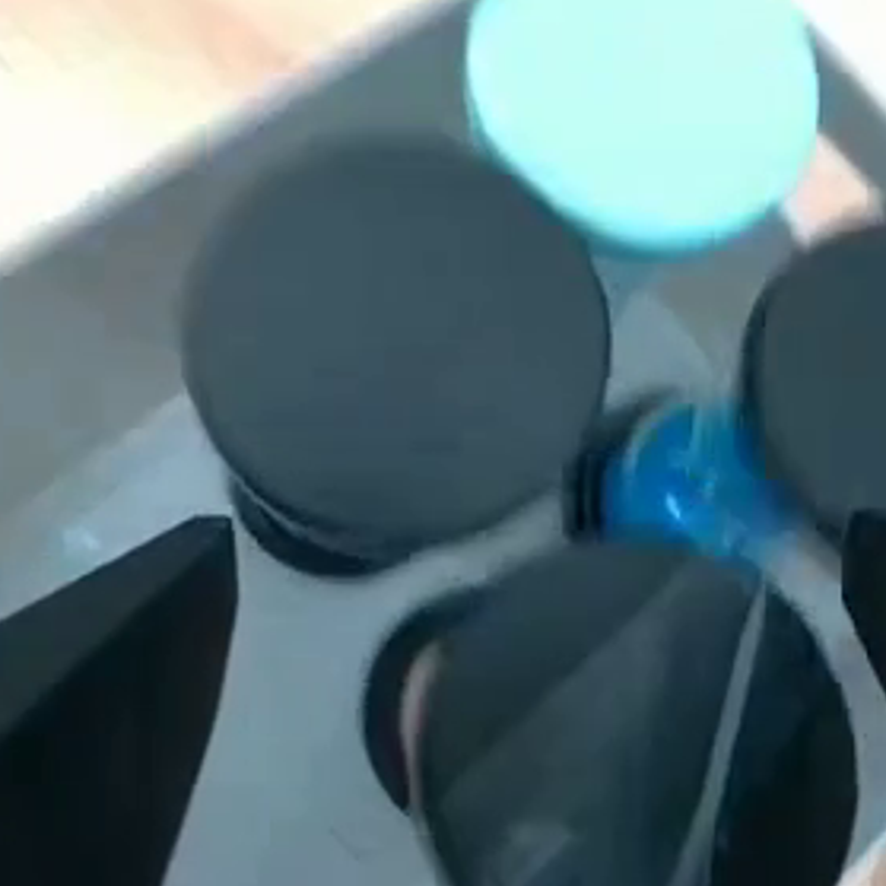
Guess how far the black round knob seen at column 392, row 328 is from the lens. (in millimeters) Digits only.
111
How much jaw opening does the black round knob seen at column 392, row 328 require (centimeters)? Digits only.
4.6
